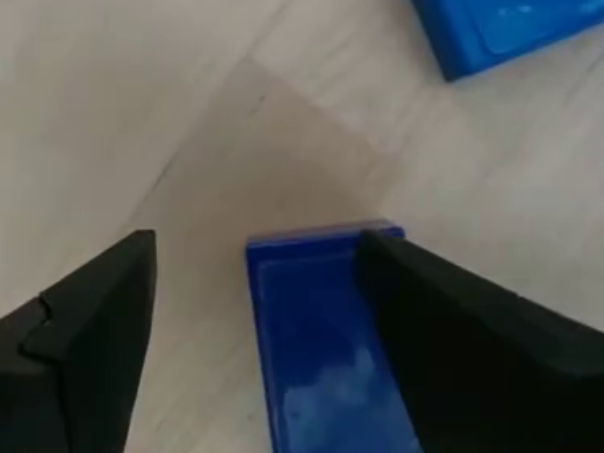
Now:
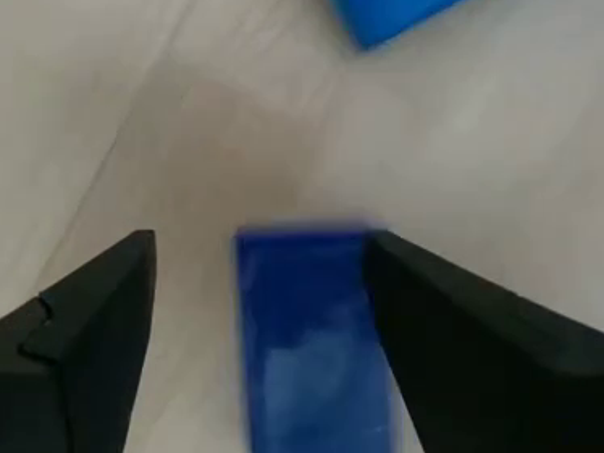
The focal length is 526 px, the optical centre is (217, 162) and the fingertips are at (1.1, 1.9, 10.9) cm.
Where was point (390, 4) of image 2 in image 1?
[487, 34]
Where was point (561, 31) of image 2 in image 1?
out of view
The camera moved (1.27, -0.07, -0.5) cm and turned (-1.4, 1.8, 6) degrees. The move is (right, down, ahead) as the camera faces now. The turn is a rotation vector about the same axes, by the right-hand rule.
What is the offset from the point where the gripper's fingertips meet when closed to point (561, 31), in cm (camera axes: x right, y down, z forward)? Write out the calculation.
Same point in image 1: out of view, so can't triangulate
Estimated depth ≈ 12.2 cm
Right of the camera = (x - centre x) × depth / focal length = (561 - 217) × 12.2 / 526 = 8.0 cm
Down from the camera = (y - centre y) × depth / focal length = (31 - 162) × 12.2 / 526 = -3.0 cm
Offset = (right, down, depth) - fingertips = (8.0, -3.0, 12.2) - (1.1, 1.9, 10.9) = (6.9, -4.9, 1.3) cm
If I closed now, would that point be between the fingertips? no
